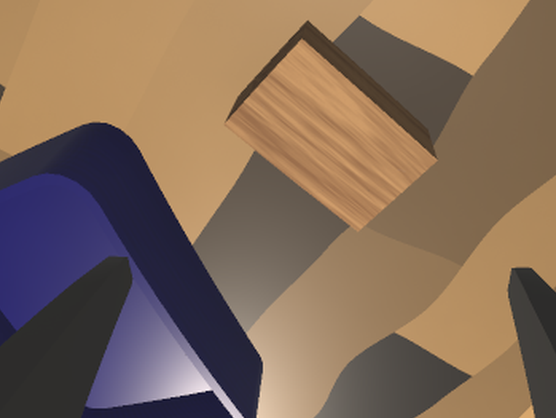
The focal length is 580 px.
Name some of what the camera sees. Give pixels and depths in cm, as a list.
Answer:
- block [332,128]: 19.3 cm
- tray [51,249]: 26.7 cm

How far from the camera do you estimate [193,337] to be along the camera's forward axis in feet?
0.765

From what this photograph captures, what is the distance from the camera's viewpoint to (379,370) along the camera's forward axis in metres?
0.290

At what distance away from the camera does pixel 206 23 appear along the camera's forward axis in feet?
0.676

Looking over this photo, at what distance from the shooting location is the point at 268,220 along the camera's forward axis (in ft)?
0.813

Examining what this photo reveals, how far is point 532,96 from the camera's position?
206mm

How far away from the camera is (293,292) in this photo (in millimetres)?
267

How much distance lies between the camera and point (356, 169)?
0.200 m
